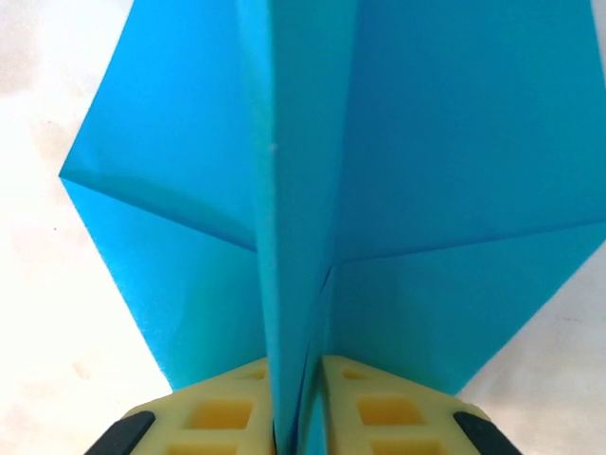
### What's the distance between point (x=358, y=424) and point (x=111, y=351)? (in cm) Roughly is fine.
7 centimeters

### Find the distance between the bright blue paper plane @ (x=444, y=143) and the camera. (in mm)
80 millimeters

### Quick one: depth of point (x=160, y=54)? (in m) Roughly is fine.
0.08 meters

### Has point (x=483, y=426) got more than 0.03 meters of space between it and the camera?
yes

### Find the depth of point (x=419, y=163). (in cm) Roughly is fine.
8 centimeters

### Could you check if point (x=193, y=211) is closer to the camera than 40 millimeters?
no

